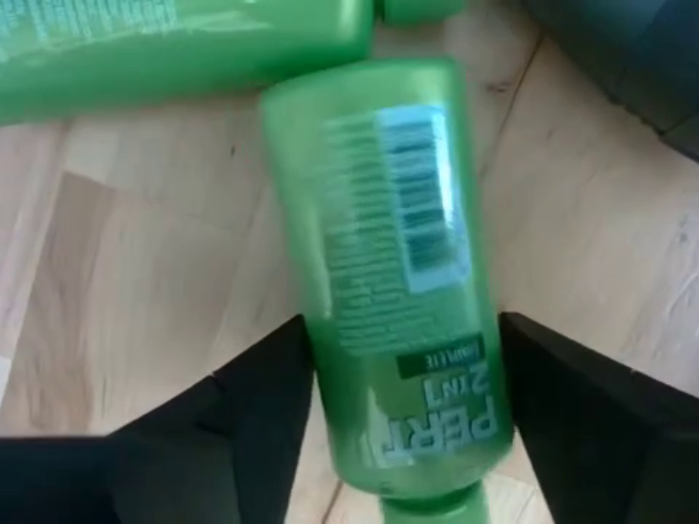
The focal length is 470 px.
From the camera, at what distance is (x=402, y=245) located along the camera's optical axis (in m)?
0.075

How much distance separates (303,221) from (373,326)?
2.0 cm

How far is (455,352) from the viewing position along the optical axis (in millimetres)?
78

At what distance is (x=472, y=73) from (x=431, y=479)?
0.074 m

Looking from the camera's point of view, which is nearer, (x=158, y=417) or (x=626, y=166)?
(x=158, y=417)

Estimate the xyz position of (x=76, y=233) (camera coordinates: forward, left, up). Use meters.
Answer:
(0.097, 0.055, 0.006)

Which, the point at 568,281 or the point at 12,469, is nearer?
the point at 12,469

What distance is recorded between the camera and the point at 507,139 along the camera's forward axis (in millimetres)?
90

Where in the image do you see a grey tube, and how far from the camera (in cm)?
(693,73), 6.7 cm

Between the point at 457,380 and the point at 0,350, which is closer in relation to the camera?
the point at 457,380

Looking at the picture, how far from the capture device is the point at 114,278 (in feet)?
0.323

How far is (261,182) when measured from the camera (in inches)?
3.69

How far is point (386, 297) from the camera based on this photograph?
0.250 feet

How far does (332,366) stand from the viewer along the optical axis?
0.081 m

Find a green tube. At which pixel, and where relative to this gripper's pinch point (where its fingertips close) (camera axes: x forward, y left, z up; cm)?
(395,248), offset (-3.4, 0.8, 2.0)

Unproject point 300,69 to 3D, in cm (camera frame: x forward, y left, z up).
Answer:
(7.9, 0.8, 3.2)

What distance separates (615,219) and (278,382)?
0.235 feet

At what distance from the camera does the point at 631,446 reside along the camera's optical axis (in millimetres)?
60

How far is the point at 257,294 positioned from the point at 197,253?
1.4 cm
